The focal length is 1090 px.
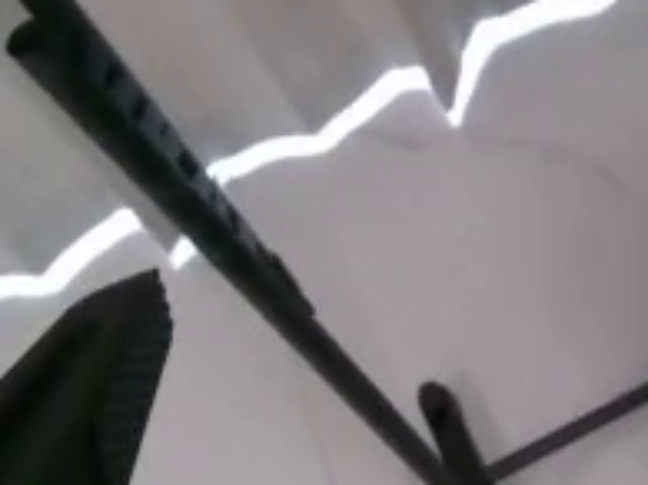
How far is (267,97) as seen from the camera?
4.742 feet

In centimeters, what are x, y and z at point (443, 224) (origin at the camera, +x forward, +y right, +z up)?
(132.4, 15.0, 2.1)

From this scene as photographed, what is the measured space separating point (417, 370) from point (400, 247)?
17.6 cm

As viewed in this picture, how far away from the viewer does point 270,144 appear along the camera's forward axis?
1.487m

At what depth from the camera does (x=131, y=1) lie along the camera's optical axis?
129.5cm

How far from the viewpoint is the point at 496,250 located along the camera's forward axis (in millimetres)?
1269

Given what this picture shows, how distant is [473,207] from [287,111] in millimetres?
295

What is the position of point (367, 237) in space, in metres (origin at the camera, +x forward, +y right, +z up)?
(1.359, 0.059, 0.004)

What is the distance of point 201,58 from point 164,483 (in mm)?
513

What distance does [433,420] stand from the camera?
3.739 ft

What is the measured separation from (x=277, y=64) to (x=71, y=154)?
0.273 m

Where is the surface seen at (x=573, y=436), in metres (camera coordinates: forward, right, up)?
(1.093, 0.261, -0.203)

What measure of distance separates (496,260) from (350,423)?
0.255m

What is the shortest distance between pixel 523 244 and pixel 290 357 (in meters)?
0.307

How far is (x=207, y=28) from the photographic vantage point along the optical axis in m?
1.351

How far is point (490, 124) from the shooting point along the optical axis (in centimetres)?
138.1

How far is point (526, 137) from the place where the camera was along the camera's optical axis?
4.424ft

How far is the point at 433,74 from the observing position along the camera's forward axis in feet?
4.614
